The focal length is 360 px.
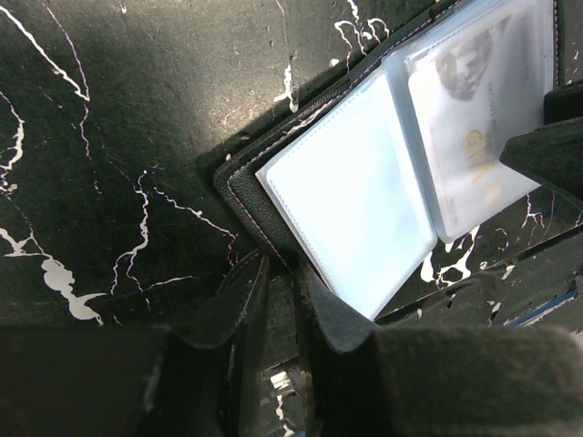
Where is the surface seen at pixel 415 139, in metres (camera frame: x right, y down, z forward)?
(0.052, -0.032, 0.141)

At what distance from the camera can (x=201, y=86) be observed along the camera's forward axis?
11.2 cm

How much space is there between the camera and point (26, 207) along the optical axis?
0.107 metres

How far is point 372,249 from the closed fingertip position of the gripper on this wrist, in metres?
0.040

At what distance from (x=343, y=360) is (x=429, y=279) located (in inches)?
6.92

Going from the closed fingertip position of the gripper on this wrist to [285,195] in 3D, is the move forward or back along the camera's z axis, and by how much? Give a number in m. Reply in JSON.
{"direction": "back", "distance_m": 0.030}

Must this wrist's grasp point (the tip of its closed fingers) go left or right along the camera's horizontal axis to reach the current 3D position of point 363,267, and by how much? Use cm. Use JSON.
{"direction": "right", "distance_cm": 3.5}

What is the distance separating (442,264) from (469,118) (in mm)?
89

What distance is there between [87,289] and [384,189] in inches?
4.66

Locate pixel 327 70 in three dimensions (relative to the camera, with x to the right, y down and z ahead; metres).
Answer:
(0.015, -0.053, 0.126)

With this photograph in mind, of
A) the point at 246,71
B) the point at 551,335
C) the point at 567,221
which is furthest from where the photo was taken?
the point at 567,221

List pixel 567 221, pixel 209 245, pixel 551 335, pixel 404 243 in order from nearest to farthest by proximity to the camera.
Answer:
pixel 551 335, pixel 209 245, pixel 404 243, pixel 567 221

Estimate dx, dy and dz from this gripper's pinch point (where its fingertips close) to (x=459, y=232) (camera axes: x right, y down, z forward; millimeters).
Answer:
(88, -13, 26)

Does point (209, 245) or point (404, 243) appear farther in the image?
point (404, 243)

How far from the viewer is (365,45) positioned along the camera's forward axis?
12.7 centimetres

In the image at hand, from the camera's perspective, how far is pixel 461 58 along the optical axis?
0.424ft

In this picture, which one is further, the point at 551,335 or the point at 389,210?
the point at 389,210

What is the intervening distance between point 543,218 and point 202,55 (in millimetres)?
225

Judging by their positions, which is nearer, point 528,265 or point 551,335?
point 551,335

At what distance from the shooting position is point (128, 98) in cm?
10.6

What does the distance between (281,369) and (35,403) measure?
6.92 inches

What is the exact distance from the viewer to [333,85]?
12.7 cm

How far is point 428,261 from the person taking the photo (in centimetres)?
19.5

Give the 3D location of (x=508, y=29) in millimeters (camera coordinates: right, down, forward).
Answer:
(84, -72, 133)

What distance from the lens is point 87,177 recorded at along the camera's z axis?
11.1cm

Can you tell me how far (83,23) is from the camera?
9.4cm

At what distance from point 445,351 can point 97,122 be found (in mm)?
109
